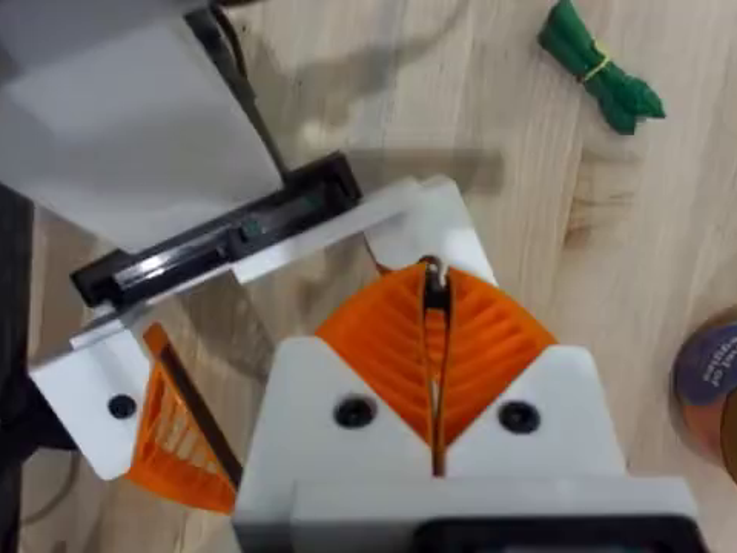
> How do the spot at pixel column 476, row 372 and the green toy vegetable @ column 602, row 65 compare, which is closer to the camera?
The spot at pixel column 476, row 372
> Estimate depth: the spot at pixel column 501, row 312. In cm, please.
17.1 centimetres
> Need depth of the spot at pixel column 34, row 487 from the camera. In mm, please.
428 millimetres
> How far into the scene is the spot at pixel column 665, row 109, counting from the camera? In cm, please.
38.8 centimetres
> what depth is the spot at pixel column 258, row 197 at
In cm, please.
19.1 centimetres
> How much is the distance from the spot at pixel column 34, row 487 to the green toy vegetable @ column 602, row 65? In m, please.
0.496 metres
